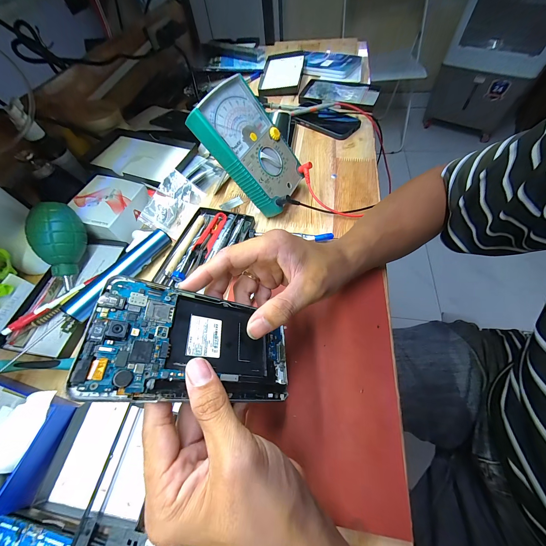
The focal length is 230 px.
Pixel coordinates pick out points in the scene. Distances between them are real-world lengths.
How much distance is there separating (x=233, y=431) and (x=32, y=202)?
18.70 inches

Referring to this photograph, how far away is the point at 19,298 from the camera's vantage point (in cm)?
31.7

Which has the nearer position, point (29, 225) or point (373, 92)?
point (29, 225)

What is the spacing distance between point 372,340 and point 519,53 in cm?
193.5

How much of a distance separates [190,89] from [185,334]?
723 millimetres

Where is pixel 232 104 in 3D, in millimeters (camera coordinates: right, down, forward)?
(-54, -225, 314)

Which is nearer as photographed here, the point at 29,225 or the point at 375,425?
the point at 375,425

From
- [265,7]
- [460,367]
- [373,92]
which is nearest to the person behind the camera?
[460,367]

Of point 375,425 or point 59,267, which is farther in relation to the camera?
point 59,267

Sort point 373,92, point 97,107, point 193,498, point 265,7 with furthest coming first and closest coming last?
point 265,7 > point 373,92 > point 97,107 > point 193,498

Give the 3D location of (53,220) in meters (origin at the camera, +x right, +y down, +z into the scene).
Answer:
(-0.280, -0.067, 0.298)

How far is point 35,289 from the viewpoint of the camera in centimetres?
33.5

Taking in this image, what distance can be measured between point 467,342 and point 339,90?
1.972 ft

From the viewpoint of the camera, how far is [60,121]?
1.314ft

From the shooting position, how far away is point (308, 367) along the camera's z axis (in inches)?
9.90

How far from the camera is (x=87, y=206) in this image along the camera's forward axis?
362 mm

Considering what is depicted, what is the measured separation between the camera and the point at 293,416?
0.229 m

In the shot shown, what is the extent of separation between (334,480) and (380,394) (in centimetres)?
8.6

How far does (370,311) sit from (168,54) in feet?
2.939

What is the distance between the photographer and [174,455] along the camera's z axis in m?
0.137

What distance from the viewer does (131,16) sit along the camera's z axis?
0.584 meters

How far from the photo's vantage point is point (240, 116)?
320 millimetres

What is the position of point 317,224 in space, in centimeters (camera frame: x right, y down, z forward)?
(6.9, -7.5, 36.4)
